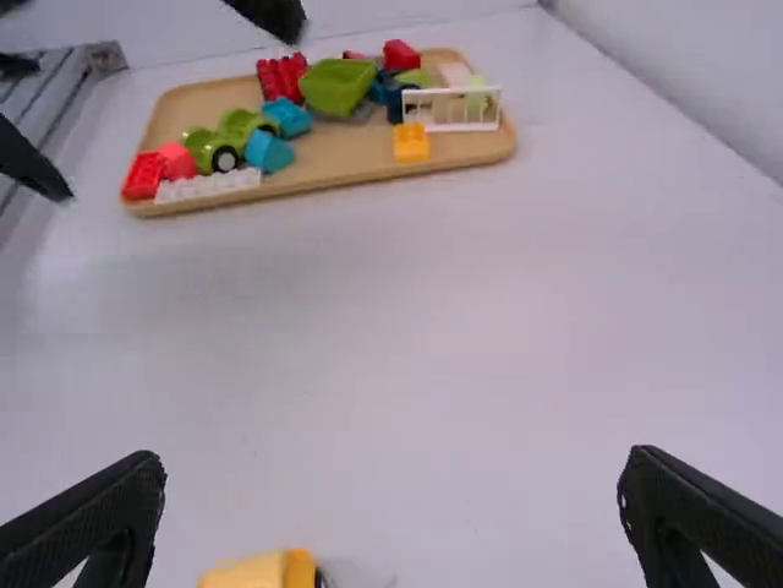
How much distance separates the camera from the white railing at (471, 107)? 0.477 m
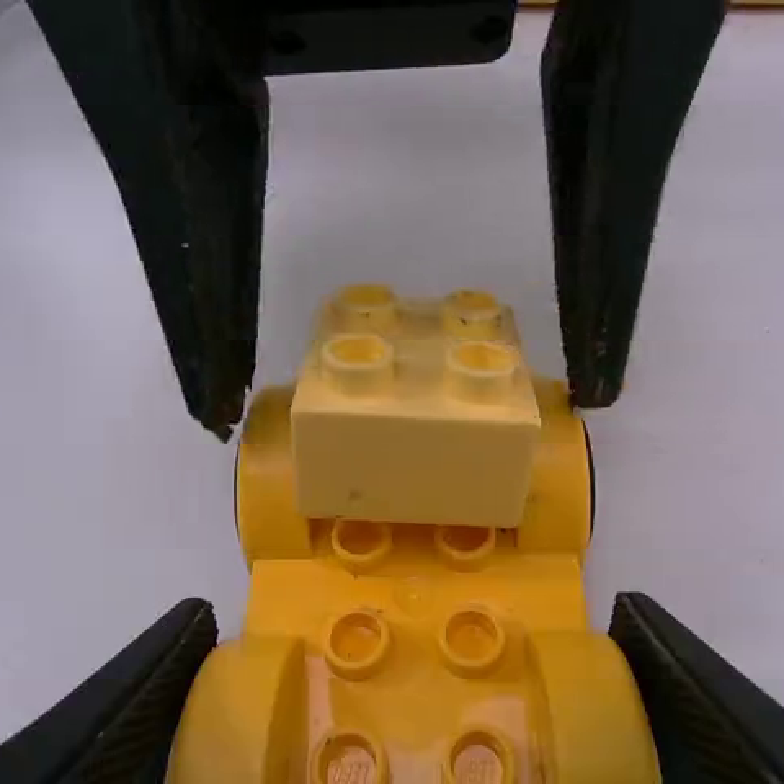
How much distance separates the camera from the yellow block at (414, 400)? 0.085 m
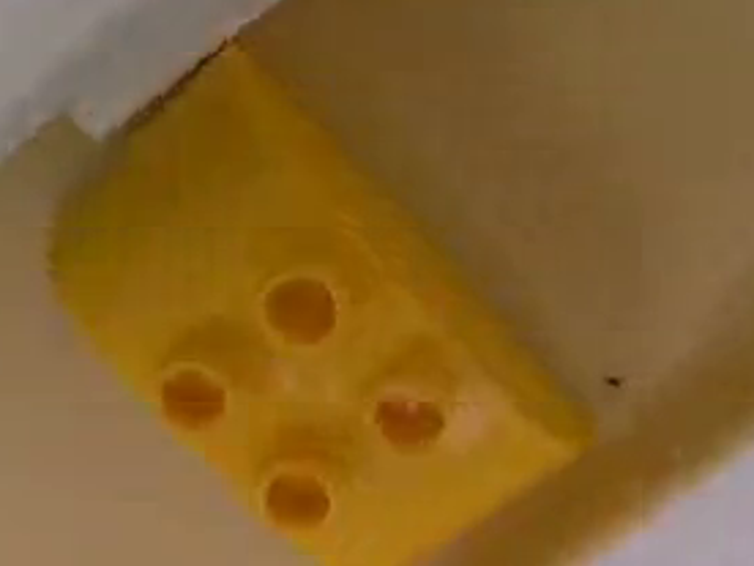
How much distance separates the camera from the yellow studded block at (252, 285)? 0.113 m
